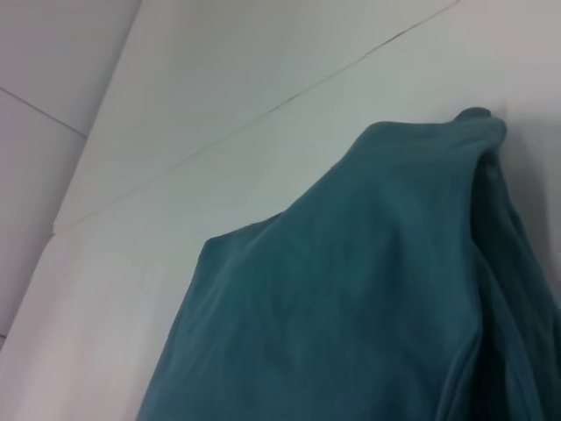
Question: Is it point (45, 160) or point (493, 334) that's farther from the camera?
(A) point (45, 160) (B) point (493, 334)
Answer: (A)

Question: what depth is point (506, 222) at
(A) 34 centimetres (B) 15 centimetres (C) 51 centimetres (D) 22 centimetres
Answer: (D)

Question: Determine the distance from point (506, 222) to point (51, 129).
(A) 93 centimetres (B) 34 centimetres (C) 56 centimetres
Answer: (A)

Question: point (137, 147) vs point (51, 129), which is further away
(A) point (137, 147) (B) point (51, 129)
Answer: (B)

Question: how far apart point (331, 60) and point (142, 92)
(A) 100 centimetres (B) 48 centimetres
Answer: (B)

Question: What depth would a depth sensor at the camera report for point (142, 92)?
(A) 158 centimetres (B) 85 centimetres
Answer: (B)

